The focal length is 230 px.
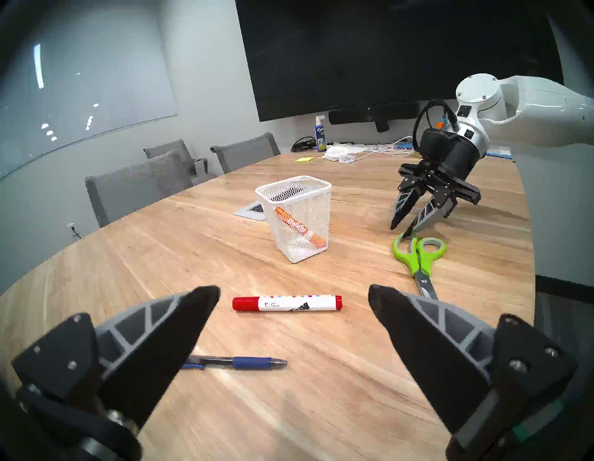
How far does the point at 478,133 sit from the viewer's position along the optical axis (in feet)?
0.99

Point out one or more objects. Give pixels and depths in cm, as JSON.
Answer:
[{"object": "pen", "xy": [237, 363], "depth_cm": 20.9}]

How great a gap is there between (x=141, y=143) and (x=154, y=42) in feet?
3.64

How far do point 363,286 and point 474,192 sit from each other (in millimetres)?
208

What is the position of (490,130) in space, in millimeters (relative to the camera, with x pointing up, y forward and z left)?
(154, 299, -305)

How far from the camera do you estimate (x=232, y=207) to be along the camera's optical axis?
0.65 metres

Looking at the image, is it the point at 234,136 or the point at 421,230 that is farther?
the point at 234,136

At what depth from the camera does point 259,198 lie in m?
0.34

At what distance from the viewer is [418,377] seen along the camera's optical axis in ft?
0.24

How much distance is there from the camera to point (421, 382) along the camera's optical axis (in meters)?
0.07

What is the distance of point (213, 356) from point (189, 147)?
2772 millimetres

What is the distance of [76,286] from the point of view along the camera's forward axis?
0.39 metres

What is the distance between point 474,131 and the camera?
0.991ft

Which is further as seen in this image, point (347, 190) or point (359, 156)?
point (359, 156)

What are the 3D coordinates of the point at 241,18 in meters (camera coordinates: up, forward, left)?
(1.326, 1.213, 0.342)

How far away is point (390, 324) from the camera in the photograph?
0.09 metres

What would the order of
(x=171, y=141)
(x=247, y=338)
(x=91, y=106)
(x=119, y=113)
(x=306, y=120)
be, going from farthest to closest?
(x=171, y=141) > (x=119, y=113) > (x=91, y=106) > (x=306, y=120) > (x=247, y=338)

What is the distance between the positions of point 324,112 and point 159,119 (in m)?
1.92
